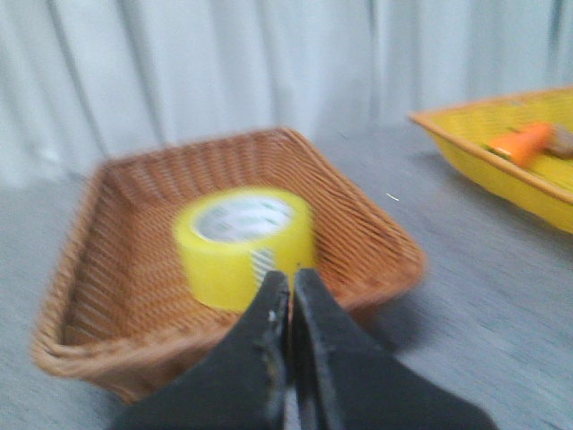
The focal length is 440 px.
**how much further is the surface at (241, 206) than the surface at (405, 358) from the cam
Use mm. Format: JSON**
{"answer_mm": 96}

**how much further is the surface at (340, 49) than the surface at (120, 337) from the cam
Use mm. Format: JSON**
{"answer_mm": 328}

**how much further is the surface at (173, 110) than the surface at (221, 396) from the cam
Use mm. Format: JSON**
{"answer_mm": 593}

**Estimate the real-world distance between the surface at (340, 49) and the surface at (221, 396). Use mm. Format: JSON**
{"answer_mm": 644}

**I'd like to know the distance between the surface at (241, 206) and the surface at (405, 358). Use mm. Format: JSON**
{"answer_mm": 182}

